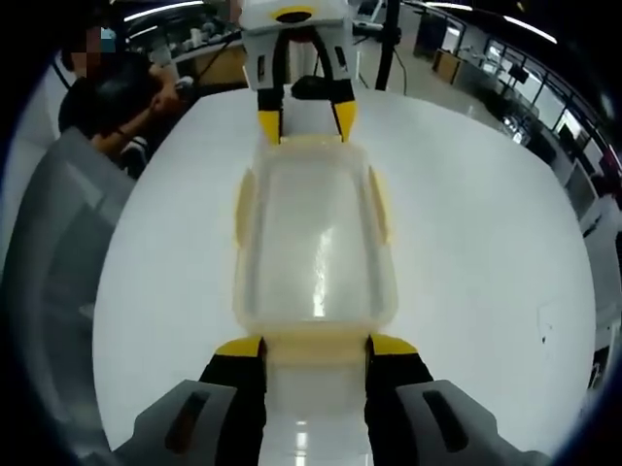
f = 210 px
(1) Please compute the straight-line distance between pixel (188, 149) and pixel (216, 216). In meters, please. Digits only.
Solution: 0.151
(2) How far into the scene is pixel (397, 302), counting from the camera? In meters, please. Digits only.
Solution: 0.153
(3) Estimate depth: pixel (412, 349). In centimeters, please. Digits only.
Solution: 8.2
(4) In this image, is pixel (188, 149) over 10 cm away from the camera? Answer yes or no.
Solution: Yes.
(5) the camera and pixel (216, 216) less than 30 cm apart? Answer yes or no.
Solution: Yes.
